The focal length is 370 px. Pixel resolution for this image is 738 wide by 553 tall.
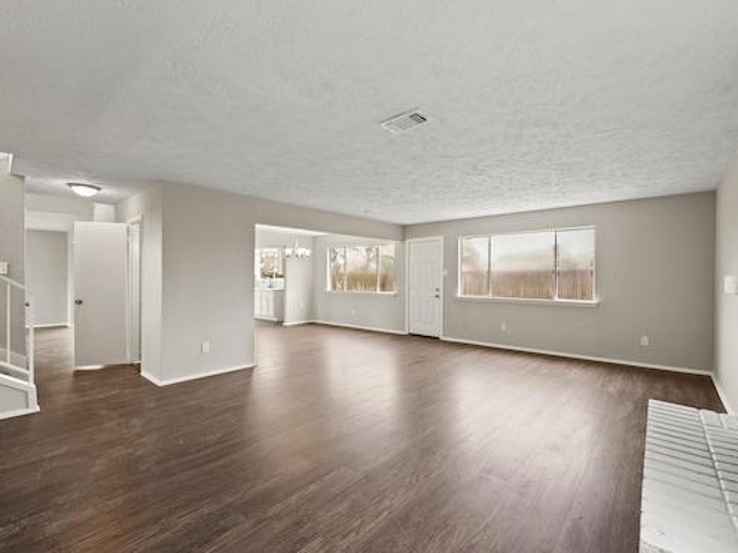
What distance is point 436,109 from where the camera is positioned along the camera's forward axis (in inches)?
92.7

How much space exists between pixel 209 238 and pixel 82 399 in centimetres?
213

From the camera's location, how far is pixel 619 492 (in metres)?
2.11

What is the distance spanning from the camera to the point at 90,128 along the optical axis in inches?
118

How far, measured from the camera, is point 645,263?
16.0 ft

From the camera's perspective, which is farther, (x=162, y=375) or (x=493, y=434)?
(x=162, y=375)

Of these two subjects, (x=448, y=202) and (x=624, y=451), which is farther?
(x=448, y=202)

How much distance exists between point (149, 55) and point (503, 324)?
603 cm

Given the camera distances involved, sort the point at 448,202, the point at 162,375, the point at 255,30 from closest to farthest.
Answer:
1. the point at 255,30
2. the point at 162,375
3. the point at 448,202

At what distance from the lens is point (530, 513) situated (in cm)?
200

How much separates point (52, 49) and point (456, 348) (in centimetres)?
601

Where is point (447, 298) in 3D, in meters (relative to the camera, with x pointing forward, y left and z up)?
(7.28, -1.62, -0.42)

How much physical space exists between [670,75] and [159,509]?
3692 mm

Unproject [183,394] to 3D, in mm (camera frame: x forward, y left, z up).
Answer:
(4239, 1949, -1264)

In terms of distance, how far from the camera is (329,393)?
4.16 meters

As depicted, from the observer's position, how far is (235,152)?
11.2 feet

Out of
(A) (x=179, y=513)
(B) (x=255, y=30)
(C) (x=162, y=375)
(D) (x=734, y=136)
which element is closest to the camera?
(B) (x=255, y=30)

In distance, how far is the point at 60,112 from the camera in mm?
2708

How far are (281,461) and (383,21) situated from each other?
8.95 ft

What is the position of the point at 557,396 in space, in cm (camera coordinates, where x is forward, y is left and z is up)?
(383, -206, -129)

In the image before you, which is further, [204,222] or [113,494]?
[204,222]

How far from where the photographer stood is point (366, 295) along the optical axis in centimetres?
880

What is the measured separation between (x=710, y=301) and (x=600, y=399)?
7.42 ft
